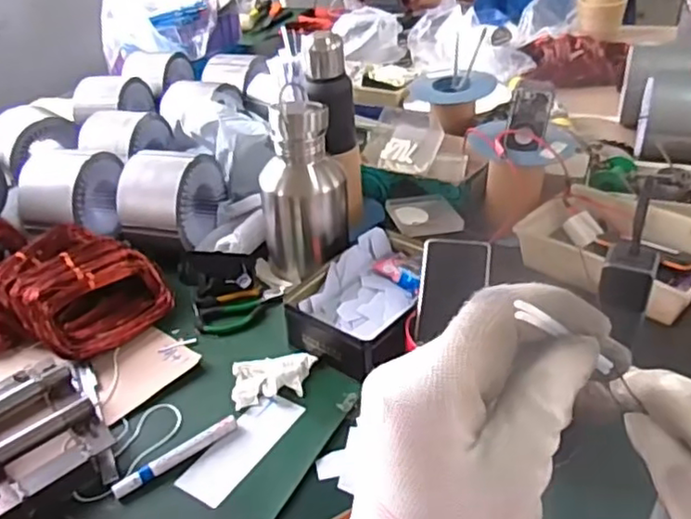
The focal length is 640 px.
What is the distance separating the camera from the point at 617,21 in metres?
1.695

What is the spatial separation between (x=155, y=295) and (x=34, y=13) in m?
1.343

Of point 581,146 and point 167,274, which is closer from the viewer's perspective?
point 167,274

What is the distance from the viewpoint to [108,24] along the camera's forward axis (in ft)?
5.026

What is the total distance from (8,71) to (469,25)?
1.290 metres

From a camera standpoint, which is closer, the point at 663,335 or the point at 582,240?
the point at 663,335

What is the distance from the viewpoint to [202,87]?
4.219 ft

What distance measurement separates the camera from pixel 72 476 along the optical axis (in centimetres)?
65.5

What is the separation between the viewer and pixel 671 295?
0.790 metres

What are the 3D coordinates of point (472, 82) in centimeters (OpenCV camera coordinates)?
(22.9, -32.0, 117.5)

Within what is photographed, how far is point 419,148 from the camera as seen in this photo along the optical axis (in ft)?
3.539

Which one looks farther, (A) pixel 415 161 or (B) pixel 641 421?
(A) pixel 415 161

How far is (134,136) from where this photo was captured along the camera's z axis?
1.105 metres

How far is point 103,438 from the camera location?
68.0 centimetres

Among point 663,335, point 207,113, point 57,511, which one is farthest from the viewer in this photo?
point 207,113

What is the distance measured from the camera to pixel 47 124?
3.827 feet

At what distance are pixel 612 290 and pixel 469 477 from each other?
57.0 centimetres

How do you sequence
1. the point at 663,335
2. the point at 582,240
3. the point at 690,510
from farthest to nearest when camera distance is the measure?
the point at 582,240, the point at 663,335, the point at 690,510

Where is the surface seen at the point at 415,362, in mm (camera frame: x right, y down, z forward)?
(24, 36, 225)

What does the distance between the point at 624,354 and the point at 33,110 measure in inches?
51.25

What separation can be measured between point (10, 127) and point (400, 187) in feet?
2.516

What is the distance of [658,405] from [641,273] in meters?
0.499

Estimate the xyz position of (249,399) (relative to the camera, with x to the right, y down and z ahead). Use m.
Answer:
(-0.111, 0.162, 0.735)
